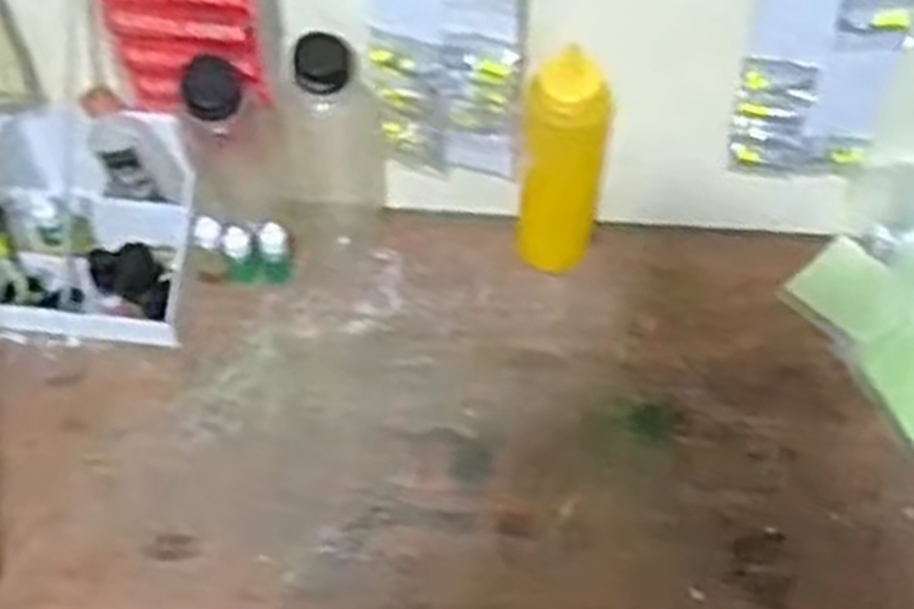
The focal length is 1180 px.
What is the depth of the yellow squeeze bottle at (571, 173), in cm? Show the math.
Opposite edges: (575, 45), (554, 274)
Physical size ~ 16.8 cm
Size in the image = sqrt((575 - 554)**2 + (274 - 45)**2) = 230 px
Depth = focal length * physical size / size in the image = 1180 * 16.8 / 230 = 86.2 cm
